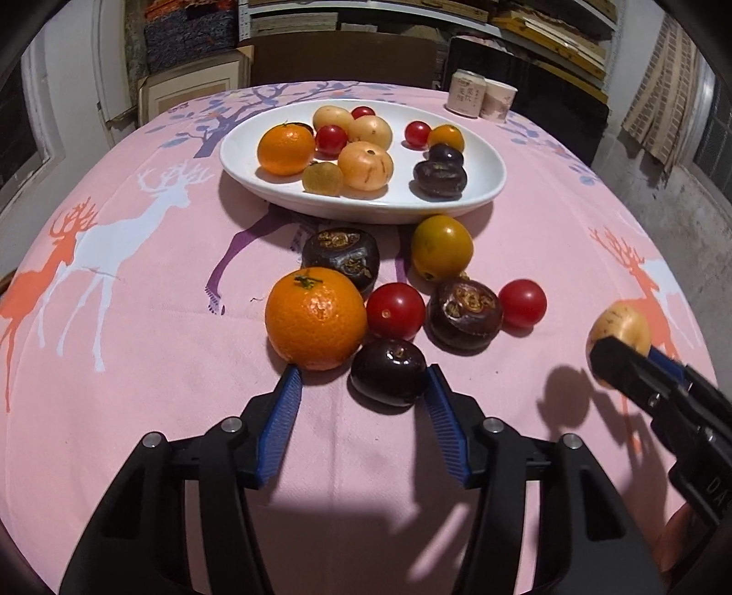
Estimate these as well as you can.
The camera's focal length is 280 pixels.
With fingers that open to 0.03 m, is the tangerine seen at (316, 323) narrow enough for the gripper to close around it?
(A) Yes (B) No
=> B
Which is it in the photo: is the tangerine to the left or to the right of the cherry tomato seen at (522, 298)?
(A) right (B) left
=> B
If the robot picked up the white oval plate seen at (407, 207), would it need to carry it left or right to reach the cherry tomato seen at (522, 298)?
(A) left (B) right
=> B
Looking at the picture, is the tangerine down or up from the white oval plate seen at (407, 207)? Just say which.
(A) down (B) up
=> A
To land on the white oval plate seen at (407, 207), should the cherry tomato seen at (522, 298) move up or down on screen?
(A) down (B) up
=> B
